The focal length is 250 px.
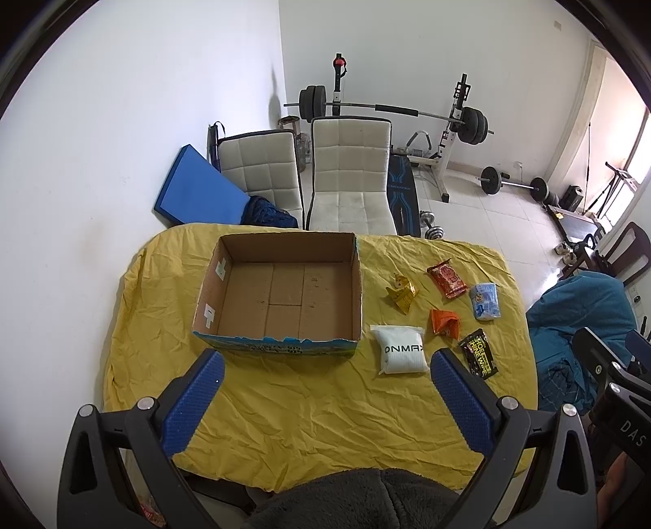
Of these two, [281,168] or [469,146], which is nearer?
[281,168]

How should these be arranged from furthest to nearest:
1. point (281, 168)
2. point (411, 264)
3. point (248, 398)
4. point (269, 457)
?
point (281, 168)
point (411, 264)
point (248, 398)
point (269, 457)

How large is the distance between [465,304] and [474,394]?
1.898ft

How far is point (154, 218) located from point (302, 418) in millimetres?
752

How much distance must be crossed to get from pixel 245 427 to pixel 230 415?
0.141 ft

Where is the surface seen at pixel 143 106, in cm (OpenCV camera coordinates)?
(-56.6, -53.3, 48.8)

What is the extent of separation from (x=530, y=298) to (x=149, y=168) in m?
2.229

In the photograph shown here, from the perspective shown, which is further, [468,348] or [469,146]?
[469,146]

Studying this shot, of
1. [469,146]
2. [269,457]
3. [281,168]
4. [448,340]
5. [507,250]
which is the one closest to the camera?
[269,457]

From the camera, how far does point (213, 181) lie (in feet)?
2.894

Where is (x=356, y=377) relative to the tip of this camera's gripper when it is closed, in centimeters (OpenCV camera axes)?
(6.5, 17.2, 35.3)

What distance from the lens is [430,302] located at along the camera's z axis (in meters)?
0.578

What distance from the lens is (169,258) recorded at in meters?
0.639

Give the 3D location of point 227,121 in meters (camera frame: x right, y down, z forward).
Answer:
(-0.484, -0.775, 1.015)

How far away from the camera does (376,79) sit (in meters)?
1.504

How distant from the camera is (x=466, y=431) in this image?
0.241 ft

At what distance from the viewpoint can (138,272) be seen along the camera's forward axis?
59.3cm

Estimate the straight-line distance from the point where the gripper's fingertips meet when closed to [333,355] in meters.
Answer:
0.403

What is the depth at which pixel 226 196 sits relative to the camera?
95.7 cm

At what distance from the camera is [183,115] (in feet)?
2.269

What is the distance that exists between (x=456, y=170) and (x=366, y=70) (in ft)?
4.389

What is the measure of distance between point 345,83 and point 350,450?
219.8cm

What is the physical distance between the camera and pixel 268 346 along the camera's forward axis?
457 mm

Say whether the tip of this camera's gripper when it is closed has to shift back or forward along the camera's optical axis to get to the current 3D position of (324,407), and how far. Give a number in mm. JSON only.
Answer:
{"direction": "forward", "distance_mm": 322}

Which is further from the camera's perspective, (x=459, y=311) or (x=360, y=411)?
(x=459, y=311)

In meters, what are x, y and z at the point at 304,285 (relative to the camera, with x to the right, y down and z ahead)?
(-0.049, 0.020, 0.602)

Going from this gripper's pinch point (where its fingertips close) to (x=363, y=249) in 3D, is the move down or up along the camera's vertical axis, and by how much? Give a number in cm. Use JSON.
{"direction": "up", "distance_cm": 10.7}
